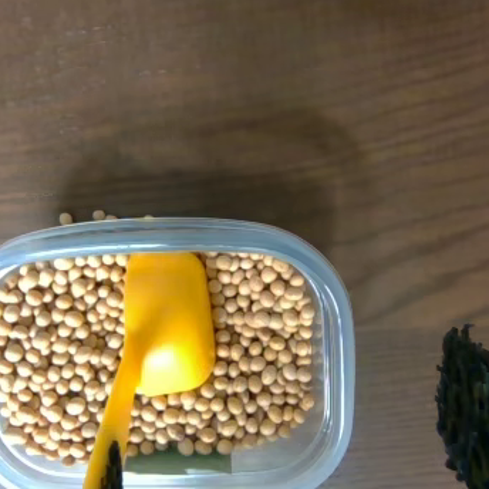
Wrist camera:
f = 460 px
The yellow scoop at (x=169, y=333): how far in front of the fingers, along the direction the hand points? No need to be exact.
3 inches
